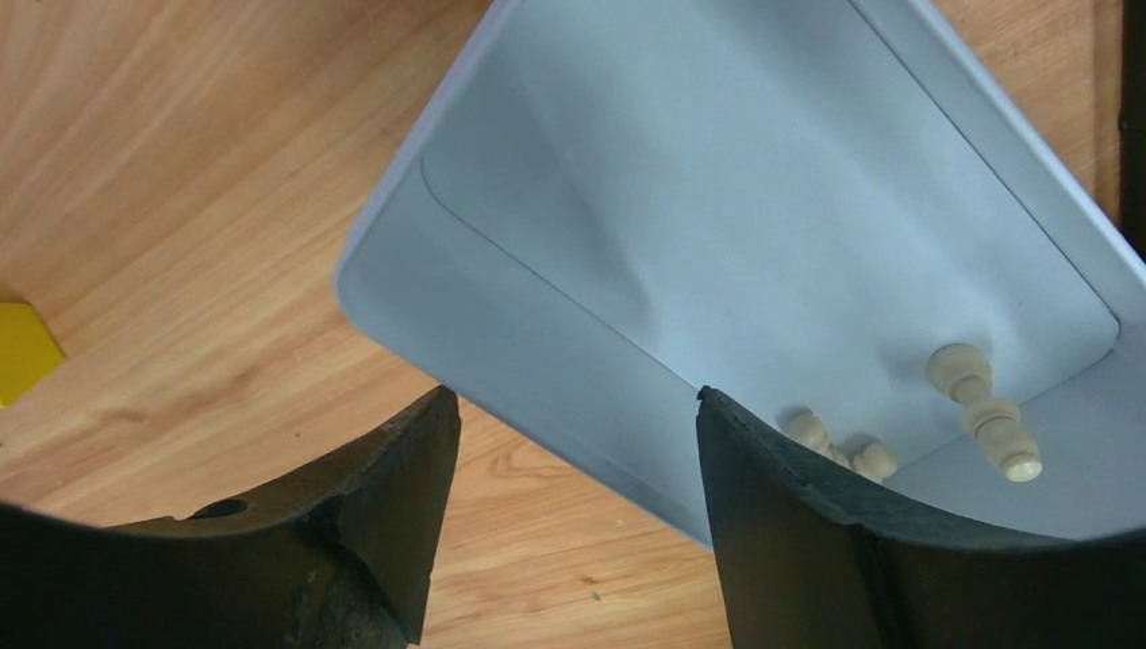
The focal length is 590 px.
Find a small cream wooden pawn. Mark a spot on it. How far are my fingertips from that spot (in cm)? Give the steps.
Where the fingertips would meet: pixel (578, 399), depth ≈ 14.9 cm
Small cream wooden pawn: pixel (957, 364), depth ≈ 16.6 cm
Ahead = object depth - fingertip depth = 16.6 - 14.9 = 1.7 cm
Right of the fingertips ≈ 10.8 cm
Down from the fingertips ≈ -0.8 cm
Straight-line distance = √(ahead² + right² + down²) = √(1.7² + 10.8² + (-0.8)²) = 11.0 cm
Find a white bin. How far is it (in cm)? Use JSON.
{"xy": [734, 195], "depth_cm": 15.2}
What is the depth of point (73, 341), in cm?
20.0
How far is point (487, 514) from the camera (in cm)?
24.1
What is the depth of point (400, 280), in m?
0.123
